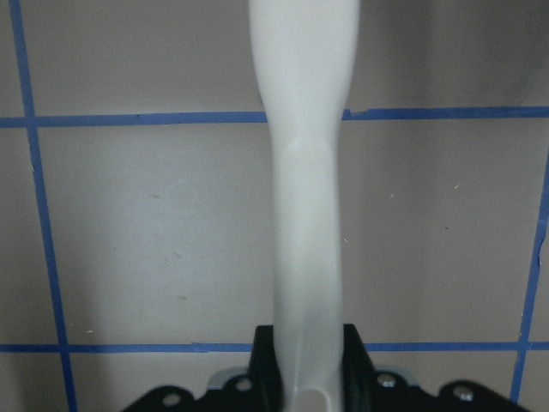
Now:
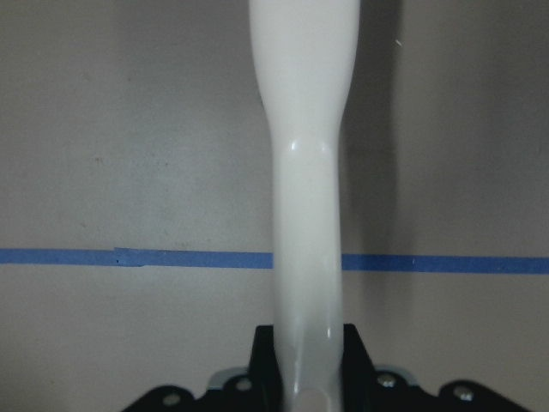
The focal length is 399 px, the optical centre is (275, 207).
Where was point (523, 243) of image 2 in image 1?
[415, 336]
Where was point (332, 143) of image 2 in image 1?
moved
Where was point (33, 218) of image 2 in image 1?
[146, 328]
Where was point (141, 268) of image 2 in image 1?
[207, 353]
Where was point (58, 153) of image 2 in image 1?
[162, 295]
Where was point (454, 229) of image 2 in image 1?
[378, 330]
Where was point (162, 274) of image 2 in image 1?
[220, 356]
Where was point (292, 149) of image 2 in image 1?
moved
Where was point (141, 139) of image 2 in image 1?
[209, 287]
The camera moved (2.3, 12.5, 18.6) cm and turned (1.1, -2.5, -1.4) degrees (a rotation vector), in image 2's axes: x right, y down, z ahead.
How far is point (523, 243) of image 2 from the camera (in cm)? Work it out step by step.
In image 1: (415, 336)
Lens distortion: small
Without the rotation = (415, 336) rotated by (-1.1, 2.5, 1.4) degrees = (432, 350)
Shift in y = 350 - 243 = 107 px
Pixels from centre = 350 - 207 = 143 px
Depth = (focal length · move down - pixels from centre · move ahead) / shift = (399 · 12.5 - 143 · 18.6) / 107 = (4987.5 - 2659.8) / 107 = 2327.7 / 107 = 21.8 cm
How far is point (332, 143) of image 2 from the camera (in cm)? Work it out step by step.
In image 1: it moved, so can't triangulate
Estimated depth ≈ 12.8 cm
